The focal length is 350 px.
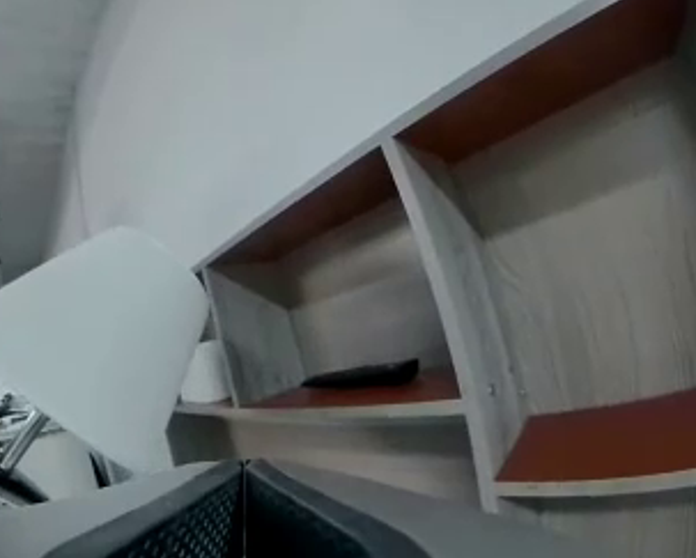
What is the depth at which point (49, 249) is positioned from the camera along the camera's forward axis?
2643 millimetres

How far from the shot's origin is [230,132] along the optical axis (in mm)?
645

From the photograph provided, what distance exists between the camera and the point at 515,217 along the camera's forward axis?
35.7cm

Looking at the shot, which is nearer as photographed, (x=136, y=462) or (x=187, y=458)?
(x=136, y=462)

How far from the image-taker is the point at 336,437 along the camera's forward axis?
52.3 centimetres

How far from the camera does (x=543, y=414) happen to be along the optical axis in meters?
0.343

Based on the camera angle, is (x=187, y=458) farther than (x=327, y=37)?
Yes

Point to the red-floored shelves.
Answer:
(671, 430)

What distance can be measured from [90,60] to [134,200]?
1.263 meters

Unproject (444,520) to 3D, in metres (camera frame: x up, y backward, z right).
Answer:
(-0.056, -0.074, 0.025)

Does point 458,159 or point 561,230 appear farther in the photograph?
point 458,159

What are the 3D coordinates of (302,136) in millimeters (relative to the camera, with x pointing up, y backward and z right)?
(228, -531, -67)

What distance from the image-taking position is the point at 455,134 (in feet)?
1.025

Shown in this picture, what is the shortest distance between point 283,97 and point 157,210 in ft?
1.847

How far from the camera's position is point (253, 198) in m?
0.616

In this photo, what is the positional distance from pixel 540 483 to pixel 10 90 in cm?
281.2

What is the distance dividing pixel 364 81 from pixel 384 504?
0.498 meters

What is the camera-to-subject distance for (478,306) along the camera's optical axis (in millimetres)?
307
